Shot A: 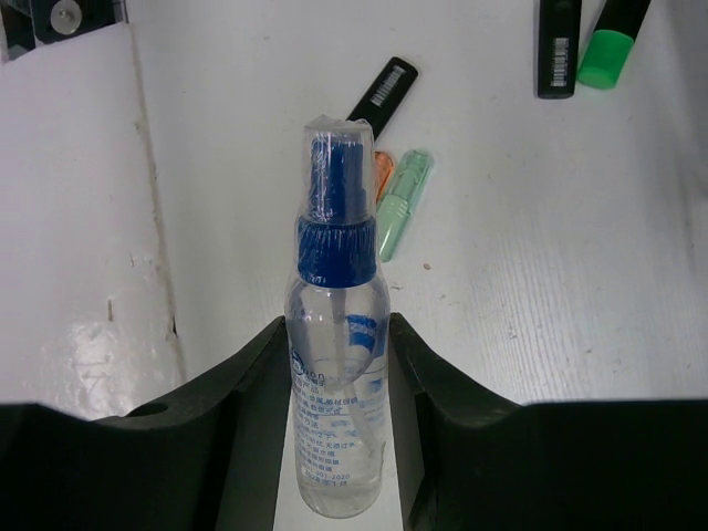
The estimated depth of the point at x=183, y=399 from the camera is 8.0 cm.
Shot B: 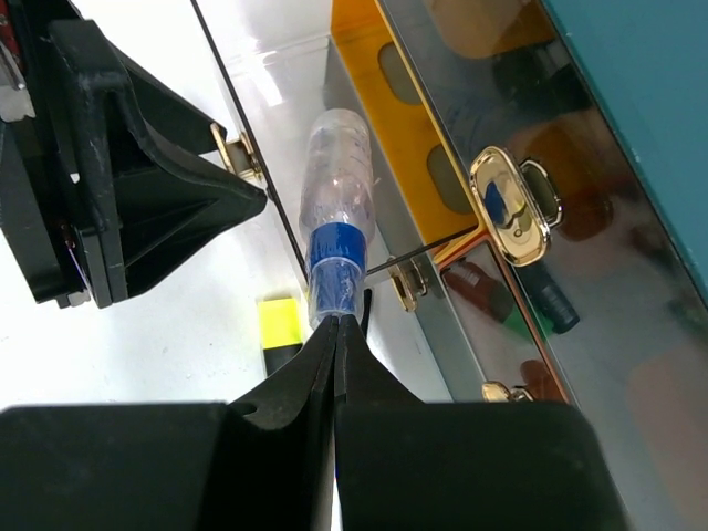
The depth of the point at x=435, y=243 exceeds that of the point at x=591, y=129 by 13.1 cm.
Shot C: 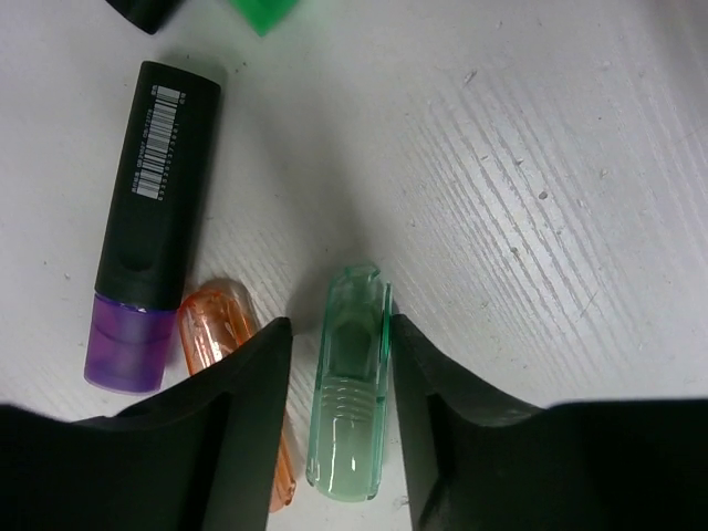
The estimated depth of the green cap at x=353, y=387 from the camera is 14.1 cm.
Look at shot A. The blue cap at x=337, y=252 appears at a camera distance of 11.5 cm.
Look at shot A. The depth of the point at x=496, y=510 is 4.5 cm.
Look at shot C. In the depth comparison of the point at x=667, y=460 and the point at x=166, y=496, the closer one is the point at x=667, y=460.
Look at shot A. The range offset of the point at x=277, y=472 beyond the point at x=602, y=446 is 8.3 cm.
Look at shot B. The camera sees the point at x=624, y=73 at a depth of 10.9 cm.
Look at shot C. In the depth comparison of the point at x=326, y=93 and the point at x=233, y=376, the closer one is the point at x=233, y=376.
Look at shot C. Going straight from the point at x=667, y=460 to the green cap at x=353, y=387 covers 11.5 cm.
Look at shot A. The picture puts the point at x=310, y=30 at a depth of 33.5 cm.
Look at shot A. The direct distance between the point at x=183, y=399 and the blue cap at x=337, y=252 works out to 5.3 cm.
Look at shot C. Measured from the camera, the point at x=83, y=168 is 14.3 cm away.
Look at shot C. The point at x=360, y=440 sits 14.4 cm from the camera.
